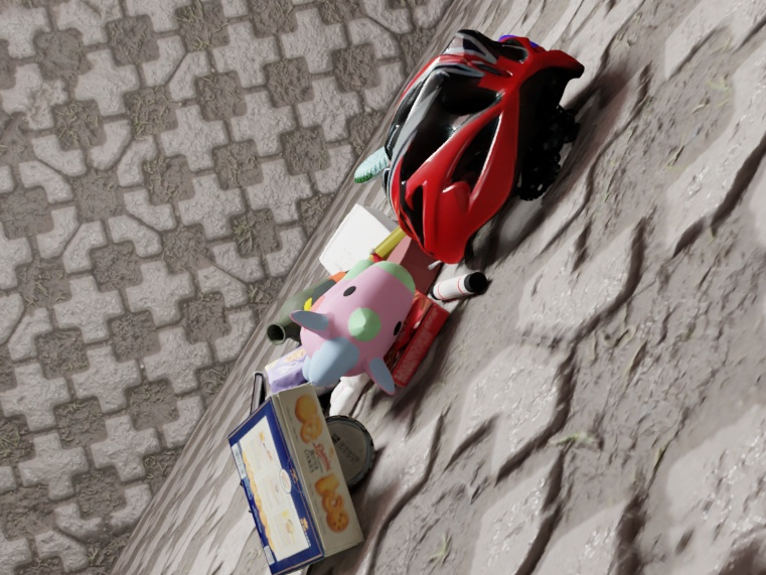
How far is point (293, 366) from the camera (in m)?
1.233
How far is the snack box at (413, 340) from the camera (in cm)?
97.6
